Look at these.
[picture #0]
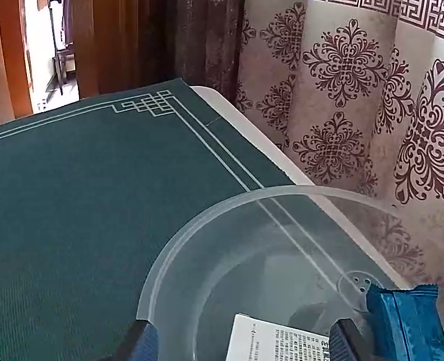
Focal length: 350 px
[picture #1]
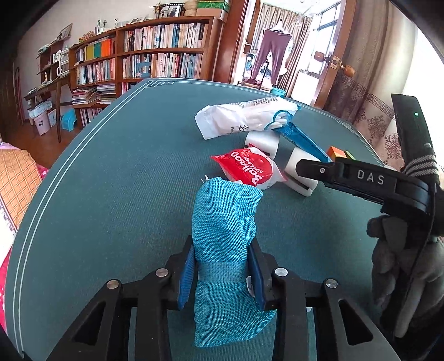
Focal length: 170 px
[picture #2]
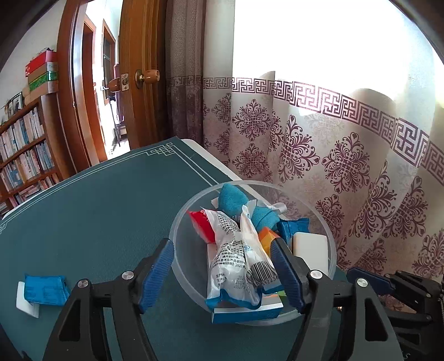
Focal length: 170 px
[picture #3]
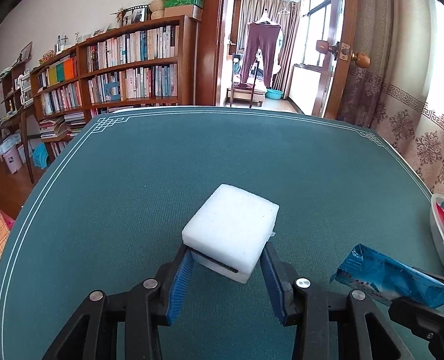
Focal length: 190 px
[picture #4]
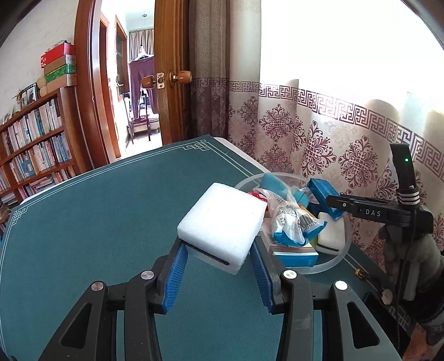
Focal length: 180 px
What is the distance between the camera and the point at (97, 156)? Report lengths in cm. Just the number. 113.8
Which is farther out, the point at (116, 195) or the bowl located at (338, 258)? point at (116, 195)
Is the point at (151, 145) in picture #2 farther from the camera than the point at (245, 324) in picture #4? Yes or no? Yes.
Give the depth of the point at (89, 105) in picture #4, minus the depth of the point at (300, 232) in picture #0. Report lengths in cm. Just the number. 67.6
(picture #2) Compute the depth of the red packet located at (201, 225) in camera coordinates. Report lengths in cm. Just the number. 21.2
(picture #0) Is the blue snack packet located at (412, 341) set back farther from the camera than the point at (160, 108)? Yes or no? No.
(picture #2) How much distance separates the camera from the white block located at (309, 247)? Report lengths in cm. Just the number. 17.4
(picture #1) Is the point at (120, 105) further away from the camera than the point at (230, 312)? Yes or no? Yes.
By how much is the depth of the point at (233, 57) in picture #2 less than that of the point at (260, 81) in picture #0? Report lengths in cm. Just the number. 31.4
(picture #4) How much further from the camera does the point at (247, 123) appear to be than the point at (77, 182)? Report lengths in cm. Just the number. 41.5
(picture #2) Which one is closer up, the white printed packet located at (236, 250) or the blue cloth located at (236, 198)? white printed packet
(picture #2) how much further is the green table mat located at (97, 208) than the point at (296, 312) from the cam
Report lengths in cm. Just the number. 13.9
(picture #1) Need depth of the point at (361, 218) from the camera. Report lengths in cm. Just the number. 19.8
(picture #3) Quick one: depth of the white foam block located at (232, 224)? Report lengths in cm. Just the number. 11.0
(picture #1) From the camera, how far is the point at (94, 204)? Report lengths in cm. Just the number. 14.3
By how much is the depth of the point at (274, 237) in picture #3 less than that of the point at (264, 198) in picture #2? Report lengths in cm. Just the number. 13.7
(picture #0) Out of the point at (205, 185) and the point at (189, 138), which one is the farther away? point at (189, 138)
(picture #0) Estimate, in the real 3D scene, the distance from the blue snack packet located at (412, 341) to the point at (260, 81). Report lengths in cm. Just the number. 62.6
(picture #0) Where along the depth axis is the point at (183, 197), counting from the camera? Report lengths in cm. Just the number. 29.7
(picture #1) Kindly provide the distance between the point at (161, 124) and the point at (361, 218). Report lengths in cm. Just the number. 35.2
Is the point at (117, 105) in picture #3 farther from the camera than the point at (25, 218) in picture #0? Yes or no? Yes.
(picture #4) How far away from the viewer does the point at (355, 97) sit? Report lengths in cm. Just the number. 28.7
